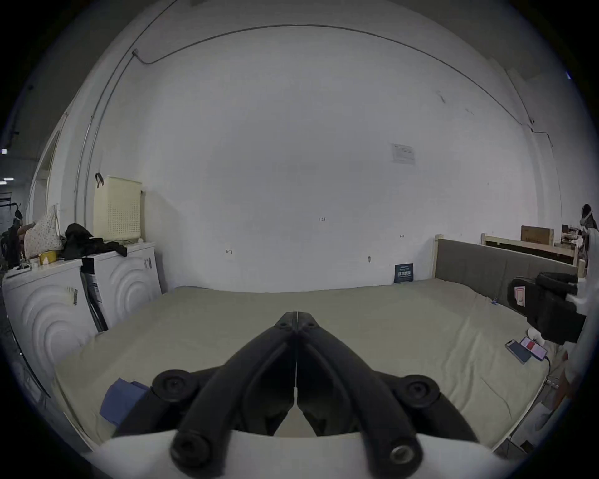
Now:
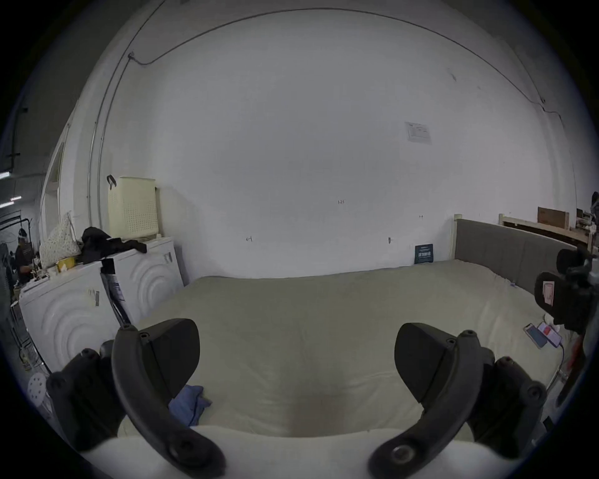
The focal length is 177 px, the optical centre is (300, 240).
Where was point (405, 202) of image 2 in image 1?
[386, 221]
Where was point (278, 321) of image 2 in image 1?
[252, 335]
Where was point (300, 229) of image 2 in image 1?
[280, 244]
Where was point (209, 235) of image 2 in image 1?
[190, 244]
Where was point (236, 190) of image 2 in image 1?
[220, 201]
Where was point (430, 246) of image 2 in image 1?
[411, 265]
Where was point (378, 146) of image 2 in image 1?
[362, 166]
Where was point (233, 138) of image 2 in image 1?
[221, 149]
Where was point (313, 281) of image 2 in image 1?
[290, 297]
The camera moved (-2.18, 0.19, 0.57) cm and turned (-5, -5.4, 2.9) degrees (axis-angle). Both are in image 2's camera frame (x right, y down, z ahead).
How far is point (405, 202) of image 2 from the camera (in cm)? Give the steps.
Match in image 1: (386, 221)
Lens distortion: too large to triangulate
Depth ≈ 107.2 cm
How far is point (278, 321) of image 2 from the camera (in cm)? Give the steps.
Match in image 1: (252, 335)
Lens distortion: too large to triangulate
Depth ≈ 65.8 cm
